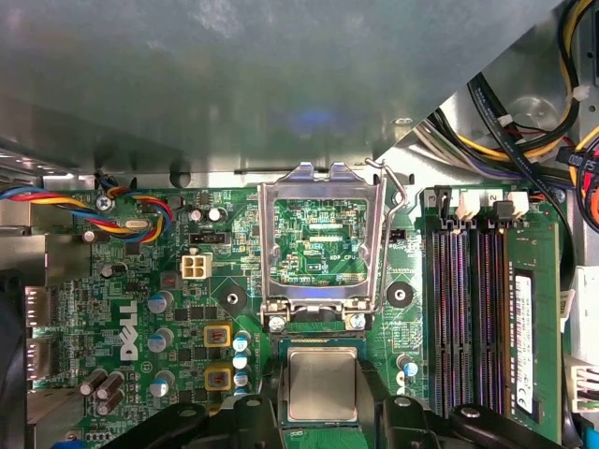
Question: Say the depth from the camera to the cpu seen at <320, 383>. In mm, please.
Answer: 157 millimetres

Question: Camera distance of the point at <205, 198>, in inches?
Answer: 6.5 inches

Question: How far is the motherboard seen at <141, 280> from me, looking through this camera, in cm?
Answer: 16.5 centimetres

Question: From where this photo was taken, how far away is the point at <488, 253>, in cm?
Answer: 16.3 centimetres

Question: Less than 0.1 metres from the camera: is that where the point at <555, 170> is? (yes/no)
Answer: No

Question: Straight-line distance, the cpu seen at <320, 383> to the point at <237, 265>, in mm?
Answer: 63 millimetres

